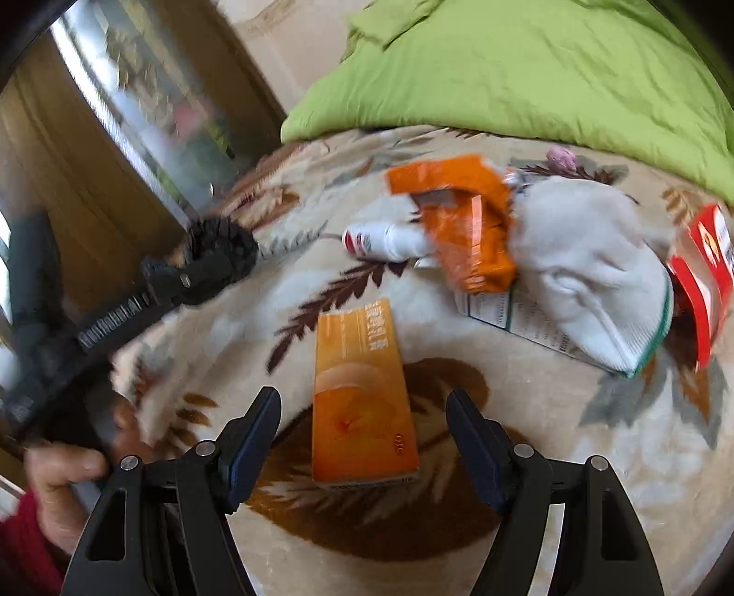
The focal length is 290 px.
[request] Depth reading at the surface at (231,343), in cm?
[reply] 22.3
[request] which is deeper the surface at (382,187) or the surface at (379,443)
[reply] surface at (382,187)
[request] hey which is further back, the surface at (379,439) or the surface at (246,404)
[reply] surface at (246,404)
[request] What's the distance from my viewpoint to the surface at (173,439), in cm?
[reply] 17.6
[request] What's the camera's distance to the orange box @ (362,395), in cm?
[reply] 13.3
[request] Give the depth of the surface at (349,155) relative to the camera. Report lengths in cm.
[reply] 41.3
